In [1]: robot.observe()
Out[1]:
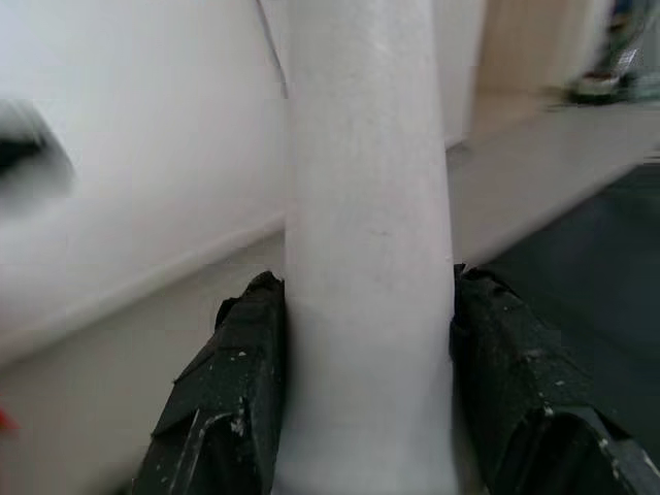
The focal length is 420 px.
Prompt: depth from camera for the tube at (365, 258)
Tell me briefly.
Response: The camera is 7.6 centimeters from the tube at (365, 258).

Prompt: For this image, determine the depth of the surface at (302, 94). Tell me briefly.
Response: Depth: 8.0 centimeters.

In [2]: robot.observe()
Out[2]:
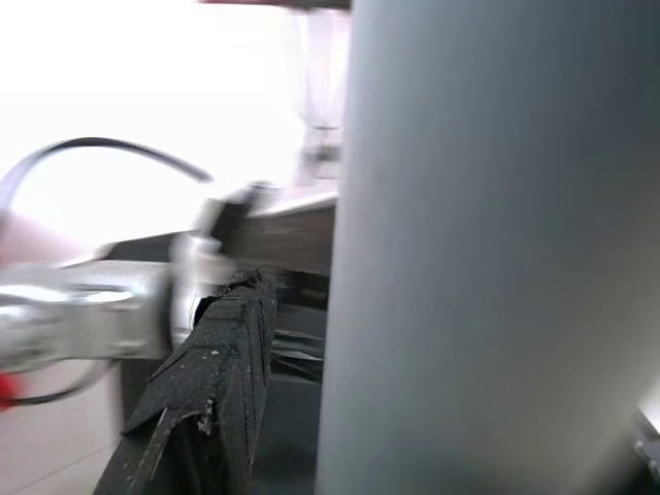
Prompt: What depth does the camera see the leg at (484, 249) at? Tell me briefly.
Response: 5.4 centimeters.

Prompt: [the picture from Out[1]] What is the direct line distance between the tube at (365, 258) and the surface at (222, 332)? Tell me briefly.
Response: About 2.8 centimeters, straight-line.

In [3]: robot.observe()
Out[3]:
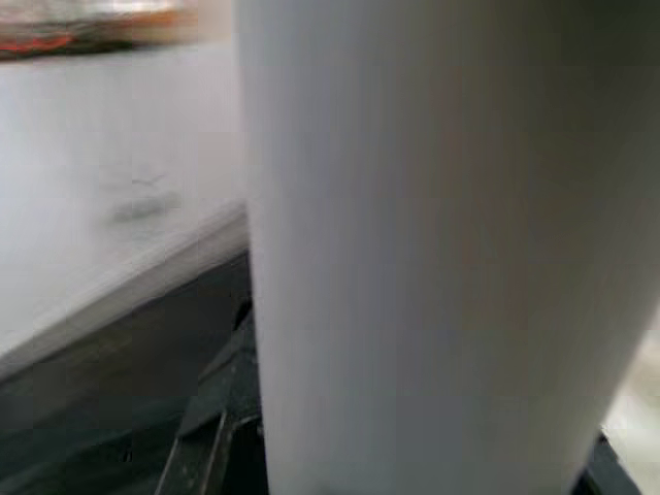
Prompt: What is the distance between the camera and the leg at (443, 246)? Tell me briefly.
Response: Somewhere near 4.2 centimeters.

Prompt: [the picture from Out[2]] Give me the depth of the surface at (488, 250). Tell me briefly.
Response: Its depth is about 5.4 centimeters.

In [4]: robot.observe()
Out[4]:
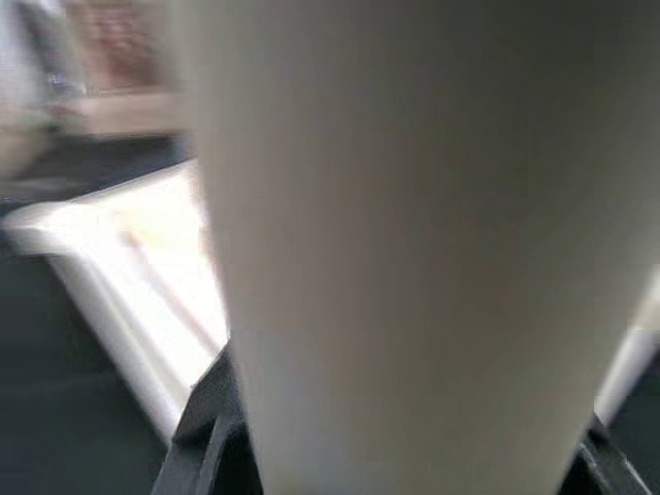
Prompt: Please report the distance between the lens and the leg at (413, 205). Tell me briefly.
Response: Roughly 4.6 centimeters from the viewpoint.

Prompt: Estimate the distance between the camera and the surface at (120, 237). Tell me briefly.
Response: The camera is 39.5 centimeters from the surface at (120, 237).

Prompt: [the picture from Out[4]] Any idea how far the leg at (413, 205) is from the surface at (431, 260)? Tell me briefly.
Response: Looks like 0.7 centimeters.

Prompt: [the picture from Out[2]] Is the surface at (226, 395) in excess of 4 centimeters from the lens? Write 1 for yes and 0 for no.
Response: 1

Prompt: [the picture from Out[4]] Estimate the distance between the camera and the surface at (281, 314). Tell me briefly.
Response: The camera is 5.5 centimeters from the surface at (281, 314).

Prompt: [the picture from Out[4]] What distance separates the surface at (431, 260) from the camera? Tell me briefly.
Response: About 4.8 centimeters from the camera.

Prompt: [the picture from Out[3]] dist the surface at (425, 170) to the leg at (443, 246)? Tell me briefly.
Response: It comes to 0.8 centimeters.

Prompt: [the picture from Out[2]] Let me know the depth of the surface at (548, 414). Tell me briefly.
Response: The surface at (548, 414) sits about 6.0 centimeters away.

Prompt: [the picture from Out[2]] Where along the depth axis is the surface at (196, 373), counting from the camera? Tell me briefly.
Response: I'd estimate 6.8 centimeters.

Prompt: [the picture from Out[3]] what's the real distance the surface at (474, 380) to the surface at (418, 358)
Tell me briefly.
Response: approx 0.7 centimeters

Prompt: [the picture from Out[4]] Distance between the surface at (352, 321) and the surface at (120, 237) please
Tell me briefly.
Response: The distance is about 39.6 centimeters.

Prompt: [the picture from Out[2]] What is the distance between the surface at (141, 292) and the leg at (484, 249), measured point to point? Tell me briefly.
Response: Straight line: 21.1 centimeters.

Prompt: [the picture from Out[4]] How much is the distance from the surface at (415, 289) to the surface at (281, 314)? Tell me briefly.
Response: Just about 1.8 centimeters.

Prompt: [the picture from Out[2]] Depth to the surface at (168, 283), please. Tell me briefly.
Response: Roughly 22.5 centimeters.

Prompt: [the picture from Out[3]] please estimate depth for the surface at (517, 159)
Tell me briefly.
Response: Maybe 4.0 centimeters.

